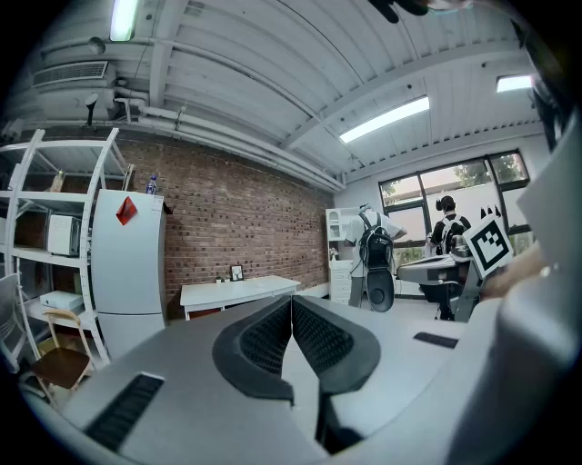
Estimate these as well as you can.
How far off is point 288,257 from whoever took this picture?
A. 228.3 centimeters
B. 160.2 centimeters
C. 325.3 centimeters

A.

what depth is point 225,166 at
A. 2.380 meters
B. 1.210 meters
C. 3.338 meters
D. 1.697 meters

D.

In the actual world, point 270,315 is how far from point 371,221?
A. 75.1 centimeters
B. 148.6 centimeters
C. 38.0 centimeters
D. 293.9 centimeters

B.

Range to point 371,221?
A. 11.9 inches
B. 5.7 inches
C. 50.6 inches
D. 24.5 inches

C.

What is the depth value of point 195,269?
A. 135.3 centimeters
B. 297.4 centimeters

A.

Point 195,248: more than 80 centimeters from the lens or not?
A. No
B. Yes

B.

